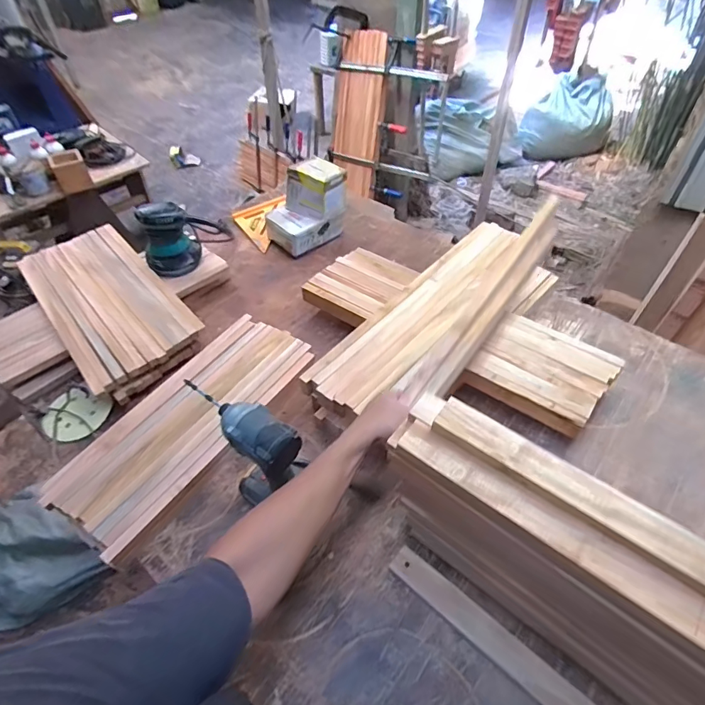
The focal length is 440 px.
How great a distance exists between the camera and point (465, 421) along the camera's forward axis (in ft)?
1.61

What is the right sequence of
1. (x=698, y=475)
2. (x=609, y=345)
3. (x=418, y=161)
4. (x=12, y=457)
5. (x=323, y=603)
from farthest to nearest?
(x=418, y=161) → (x=12, y=457) → (x=609, y=345) → (x=698, y=475) → (x=323, y=603)

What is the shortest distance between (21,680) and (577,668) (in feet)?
2.09

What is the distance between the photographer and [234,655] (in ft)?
1.17

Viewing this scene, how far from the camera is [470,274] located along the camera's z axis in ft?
3.00

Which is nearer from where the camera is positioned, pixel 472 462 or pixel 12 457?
pixel 472 462

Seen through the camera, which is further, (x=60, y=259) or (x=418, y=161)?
(x=418, y=161)

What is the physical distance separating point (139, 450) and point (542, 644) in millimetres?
672

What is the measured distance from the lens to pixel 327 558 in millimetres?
674

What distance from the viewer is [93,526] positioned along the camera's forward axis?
2.175ft

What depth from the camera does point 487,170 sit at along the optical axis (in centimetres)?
216.4

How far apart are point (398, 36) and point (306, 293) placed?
1.83 m

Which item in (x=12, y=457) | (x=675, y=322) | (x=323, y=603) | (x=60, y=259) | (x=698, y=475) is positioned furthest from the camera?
(x=12, y=457)

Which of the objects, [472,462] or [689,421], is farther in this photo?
[689,421]

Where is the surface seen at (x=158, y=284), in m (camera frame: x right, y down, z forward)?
(-0.441, -0.155, 1.011)

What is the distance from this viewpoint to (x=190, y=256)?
1.06 m

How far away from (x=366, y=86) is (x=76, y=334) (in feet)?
6.75

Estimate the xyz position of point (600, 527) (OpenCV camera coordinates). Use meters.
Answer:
(0.241, 0.170, 0.433)

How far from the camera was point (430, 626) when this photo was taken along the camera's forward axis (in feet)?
2.00

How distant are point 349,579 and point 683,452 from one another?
2.019 feet

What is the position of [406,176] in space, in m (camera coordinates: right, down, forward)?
(0.311, -1.020, 2.571)

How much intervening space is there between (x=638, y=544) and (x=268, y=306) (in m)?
0.84

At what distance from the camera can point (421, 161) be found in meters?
2.58
